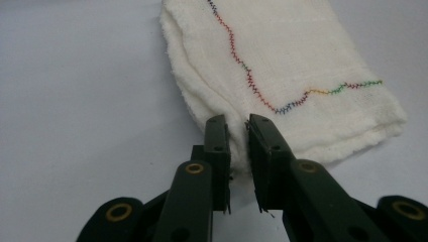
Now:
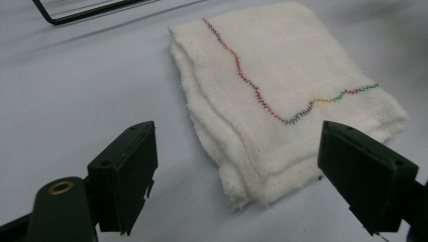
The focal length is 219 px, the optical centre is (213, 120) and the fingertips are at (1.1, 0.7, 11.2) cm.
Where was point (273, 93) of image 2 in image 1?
[266, 77]
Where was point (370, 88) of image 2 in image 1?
[373, 84]
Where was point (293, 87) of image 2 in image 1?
[289, 73]
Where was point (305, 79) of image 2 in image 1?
[303, 66]
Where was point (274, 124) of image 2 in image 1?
[262, 112]
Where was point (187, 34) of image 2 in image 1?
[179, 2]
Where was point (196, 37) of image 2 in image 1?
[189, 6]
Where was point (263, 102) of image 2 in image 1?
[254, 86]
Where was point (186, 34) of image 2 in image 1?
[178, 2]
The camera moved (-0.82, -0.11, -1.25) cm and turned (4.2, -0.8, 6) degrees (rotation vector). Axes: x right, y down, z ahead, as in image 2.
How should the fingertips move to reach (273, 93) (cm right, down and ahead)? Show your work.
In image 1: (266, 77)
Lens distortion: small
Corrected for the turn = (266, 77) rotated by (-4.2, 0.8, -6) degrees = (265, 88)
Disparity in x = 265 - 273 = -8 px, too small to triangulate
Depth ≈ 14.3 cm
Right of the camera = (x - centre x) · depth / focal length = (273 - 213) · 14.3 / 219 = 3.9 cm
Down from the camera = (y - centre y) · depth / focal length = (93 - 120) · 14.3 / 219 = -1.8 cm
From the fingertips = (right, down, depth) - fingertips = (3.9, -1.8, 14.3) - (1.1, 0.7, 11.2) = (2.8, -2.5, 3.1) cm
Between the fingers? no
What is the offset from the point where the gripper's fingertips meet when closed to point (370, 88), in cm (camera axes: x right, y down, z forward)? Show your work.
In image 1: (373, 84)
Lens distortion: small
Corrected for the turn = (373, 84) rotated by (-4.2, 0.8, -6) degrees = (372, 83)
Disparity in y = 83 - 88 = -5 px, too small to triangulate
Depth ≈ 15.5 cm
Right of the camera ≈ 11.3 cm
Down from the camera ≈ -2.3 cm
From the fingertips = (right, down, depth) - fingertips = (11.3, -2.3, 15.5) - (1.1, 0.7, 11.2) = (10.2, -3.0, 4.3) cm
Between the fingers? no
